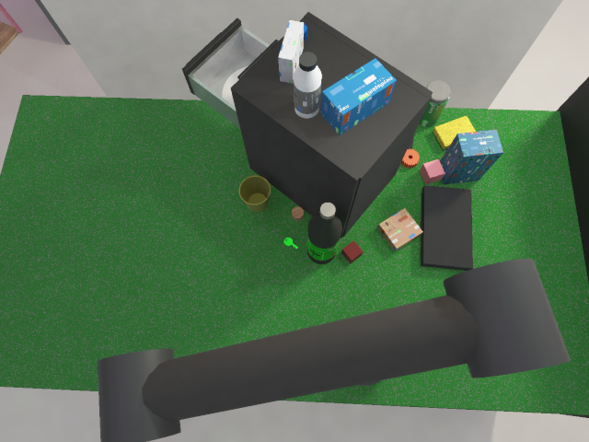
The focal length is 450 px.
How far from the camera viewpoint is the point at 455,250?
1.145 meters

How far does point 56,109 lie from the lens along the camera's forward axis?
133.1 cm

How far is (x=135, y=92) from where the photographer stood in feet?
6.205

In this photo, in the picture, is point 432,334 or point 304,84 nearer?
point 432,334

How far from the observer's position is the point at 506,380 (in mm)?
1070

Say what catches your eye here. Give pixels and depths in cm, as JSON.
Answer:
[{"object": "cube", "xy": [352, 251], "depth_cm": 113.9}, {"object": "bottle", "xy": [324, 235], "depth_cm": 97.0}, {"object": "gear", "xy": [412, 160], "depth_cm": 123.7}]

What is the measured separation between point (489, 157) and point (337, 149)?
45.2cm

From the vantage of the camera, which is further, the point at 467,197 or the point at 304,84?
the point at 467,197

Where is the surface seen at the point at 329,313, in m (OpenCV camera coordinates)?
(0.088, 0.229, 1.127)

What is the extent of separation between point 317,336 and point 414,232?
0.716 metres

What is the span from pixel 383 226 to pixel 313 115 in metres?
0.407

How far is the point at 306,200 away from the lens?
1.141 meters

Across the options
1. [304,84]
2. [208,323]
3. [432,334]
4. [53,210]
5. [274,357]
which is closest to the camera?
[432,334]

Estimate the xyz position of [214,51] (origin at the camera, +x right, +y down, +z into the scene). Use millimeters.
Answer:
(-198, -422, 1129)

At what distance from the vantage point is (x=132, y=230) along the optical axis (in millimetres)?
1205

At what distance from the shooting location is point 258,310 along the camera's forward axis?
3.712ft

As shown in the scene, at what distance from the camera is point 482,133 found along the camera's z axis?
43.23 inches

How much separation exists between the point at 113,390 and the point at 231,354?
15.3 cm
